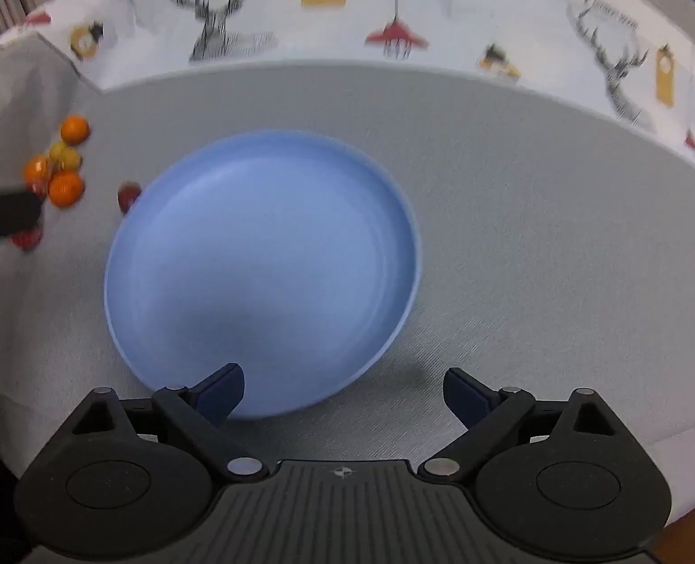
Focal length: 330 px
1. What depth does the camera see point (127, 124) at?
The distance between the camera and point (127, 124) comes out to 25.5 centimeters.
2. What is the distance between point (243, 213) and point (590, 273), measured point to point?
The straight-line distance between point (243, 213) and point (590, 273) is 23.2 centimeters.
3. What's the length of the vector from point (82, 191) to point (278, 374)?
Measured in 3D, the distance from point (82, 191) to point (278, 374) is 24.1 centimeters.
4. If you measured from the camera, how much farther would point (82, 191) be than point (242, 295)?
In this image, point (82, 191) is behind point (242, 295) by roughly 4.2 centimeters.
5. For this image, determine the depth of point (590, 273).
The distance from the camera to point (590, 273) is 18.4 centimeters.
